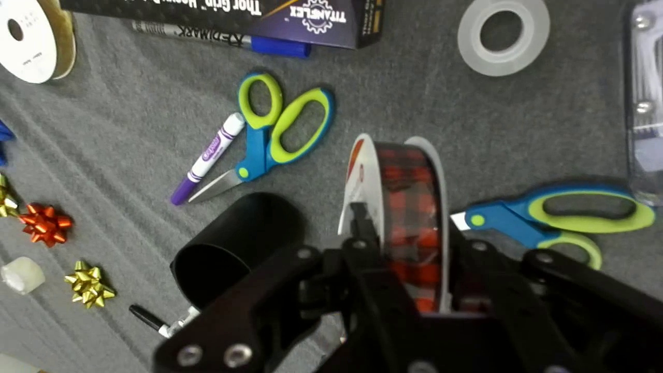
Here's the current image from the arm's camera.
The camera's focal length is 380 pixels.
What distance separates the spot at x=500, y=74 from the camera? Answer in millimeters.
Close to 261 mm.
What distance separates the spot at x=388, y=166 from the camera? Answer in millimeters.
Close to 152 mm.
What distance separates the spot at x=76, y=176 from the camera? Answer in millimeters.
Close to 479 mm.
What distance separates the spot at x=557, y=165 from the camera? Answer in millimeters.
Close to 294 mm.
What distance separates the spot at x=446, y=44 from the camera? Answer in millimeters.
Close to 282 mm.
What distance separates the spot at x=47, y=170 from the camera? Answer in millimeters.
Close to 491 mm.
